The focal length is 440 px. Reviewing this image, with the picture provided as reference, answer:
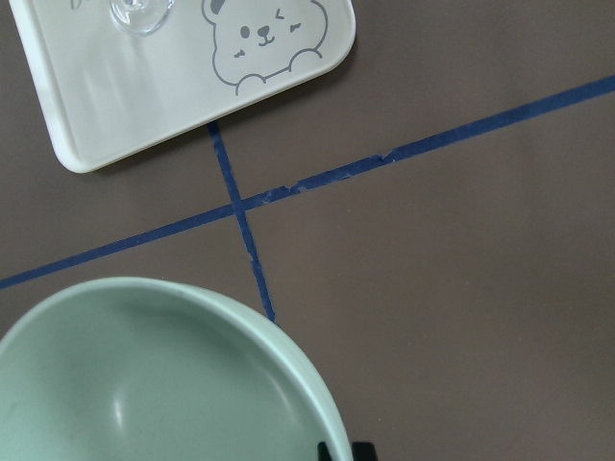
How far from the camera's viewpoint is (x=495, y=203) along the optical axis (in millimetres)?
314

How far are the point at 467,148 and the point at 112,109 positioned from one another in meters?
0.316

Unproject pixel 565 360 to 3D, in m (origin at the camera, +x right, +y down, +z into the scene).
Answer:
(0.180, 0.092, 0.310)

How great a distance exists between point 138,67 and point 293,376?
340 millimetres

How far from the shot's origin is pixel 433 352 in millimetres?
341

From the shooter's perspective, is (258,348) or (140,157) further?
(140,157)

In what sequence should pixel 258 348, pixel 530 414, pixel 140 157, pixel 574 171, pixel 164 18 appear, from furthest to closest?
1. pixel 140 157
2. pixel 164 18
3. pixel 530 414
4. pixel 574 171
5. pixel 258 348

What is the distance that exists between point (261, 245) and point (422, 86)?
0.589 ft

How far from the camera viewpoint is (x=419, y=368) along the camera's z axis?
347 millimetres

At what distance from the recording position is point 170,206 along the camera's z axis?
40.9cm

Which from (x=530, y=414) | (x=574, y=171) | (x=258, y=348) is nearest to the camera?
(x=258, y=348)

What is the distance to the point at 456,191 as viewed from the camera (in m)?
0.321

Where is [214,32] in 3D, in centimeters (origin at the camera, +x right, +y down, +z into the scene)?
(-7.8, -16.4, 37.0)

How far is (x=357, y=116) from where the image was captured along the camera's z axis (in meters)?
0.339

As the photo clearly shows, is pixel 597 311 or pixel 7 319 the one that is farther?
pixel 7 319

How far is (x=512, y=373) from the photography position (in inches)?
12.73

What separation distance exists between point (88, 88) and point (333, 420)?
39.6 cm

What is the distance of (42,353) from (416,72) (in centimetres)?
28.6

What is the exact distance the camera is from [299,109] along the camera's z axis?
13.96 inches

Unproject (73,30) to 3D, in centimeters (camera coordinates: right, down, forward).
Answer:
(-22.3, -18.9, 42.0)

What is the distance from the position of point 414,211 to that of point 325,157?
0.082 m

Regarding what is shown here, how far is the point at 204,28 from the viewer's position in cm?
37.3

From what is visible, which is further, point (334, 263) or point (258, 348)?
point (334, 263)
